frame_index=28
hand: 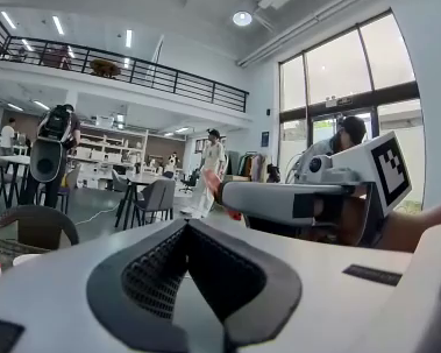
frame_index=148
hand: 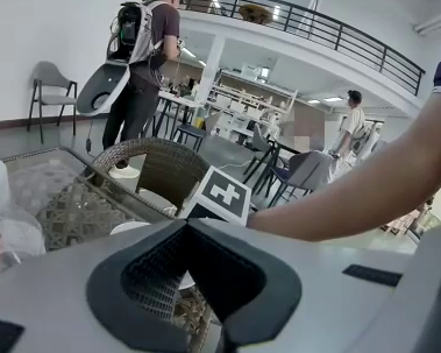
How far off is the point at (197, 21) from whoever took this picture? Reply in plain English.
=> The point at (197, 21) lies at roughly 3.04 m from the camera.
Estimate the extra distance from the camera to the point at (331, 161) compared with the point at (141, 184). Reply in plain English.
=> The depth gap between the point at (141, 184) and the farther point at (331, 161) is 0.77 m.
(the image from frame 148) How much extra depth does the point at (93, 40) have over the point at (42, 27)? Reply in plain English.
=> The difference in camera distance, the point at (93, 40) minus the point at (42, 27), is 0.66 m.
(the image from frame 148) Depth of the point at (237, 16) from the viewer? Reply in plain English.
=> The point at (237, 16) has a depth from the camera of 3.30 m.
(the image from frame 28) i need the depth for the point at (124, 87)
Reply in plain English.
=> The camera sees the point at (124, 87) at a depth of 3.37 m.
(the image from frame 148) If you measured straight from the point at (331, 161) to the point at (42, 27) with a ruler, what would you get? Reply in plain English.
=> distance from the point at (331, 161) to the point at (42, 27) is roughly 3.12 m
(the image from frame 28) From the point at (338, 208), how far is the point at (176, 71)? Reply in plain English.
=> A string stretched from the point at (338, 208) to the point at (176, 71) would measure 5.23 m.
